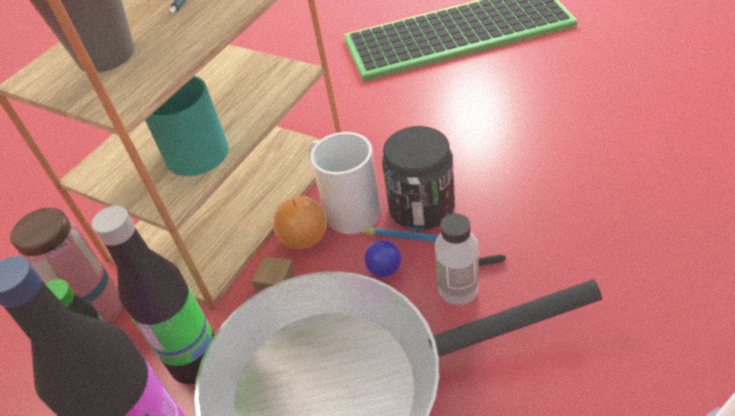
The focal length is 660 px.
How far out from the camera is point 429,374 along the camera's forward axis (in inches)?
25.07

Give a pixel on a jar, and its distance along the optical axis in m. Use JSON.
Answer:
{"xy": [419, 177], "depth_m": 0.740}

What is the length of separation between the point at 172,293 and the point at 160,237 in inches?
9.95

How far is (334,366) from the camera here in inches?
27.18

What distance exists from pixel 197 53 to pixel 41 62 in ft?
0.547

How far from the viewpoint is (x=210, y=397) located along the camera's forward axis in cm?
65.3

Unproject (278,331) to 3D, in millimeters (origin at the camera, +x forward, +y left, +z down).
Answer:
(729, 98, 137)

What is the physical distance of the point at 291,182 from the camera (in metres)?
0.884

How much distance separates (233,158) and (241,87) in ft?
0.436

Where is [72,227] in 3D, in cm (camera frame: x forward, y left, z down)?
(69.4, 31.1, 2.1)

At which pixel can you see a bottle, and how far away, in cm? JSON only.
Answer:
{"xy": [155, 296], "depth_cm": 59.9}

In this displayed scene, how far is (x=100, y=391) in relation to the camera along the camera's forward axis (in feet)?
1.605

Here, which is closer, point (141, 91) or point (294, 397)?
point (141, 91)

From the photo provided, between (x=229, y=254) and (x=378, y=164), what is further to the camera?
(x=378, y=164)

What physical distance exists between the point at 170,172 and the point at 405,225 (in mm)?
281

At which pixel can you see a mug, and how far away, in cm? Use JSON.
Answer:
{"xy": [348, 188], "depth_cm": 76.3}

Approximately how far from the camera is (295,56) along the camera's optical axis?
1.107 m

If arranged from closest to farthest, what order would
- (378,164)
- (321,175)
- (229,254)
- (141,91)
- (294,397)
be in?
1. (141,91)
2. (294,397)
3. (321,175)
4. (229,254)
5. (378,164)

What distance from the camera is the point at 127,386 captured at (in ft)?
1.669

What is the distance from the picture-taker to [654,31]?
1027 mm
